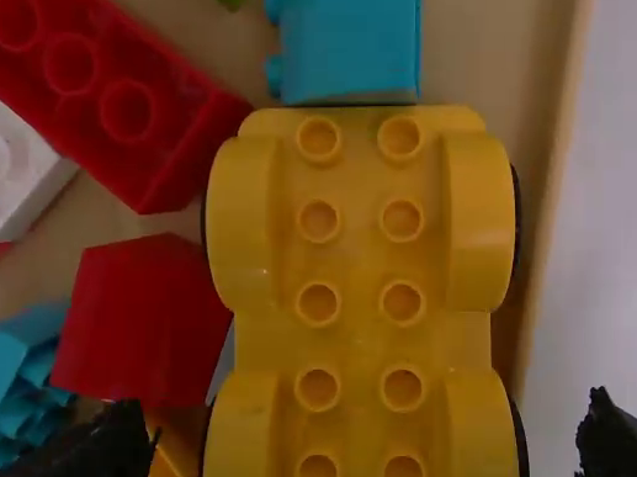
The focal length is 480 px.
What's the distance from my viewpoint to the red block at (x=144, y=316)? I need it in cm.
10.0 centimeters
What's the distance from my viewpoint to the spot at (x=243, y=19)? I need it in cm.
12.1 centimeters
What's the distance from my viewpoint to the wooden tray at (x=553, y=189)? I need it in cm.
10.3 centimeters
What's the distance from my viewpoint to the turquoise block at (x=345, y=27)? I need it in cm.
8.9 centimeters
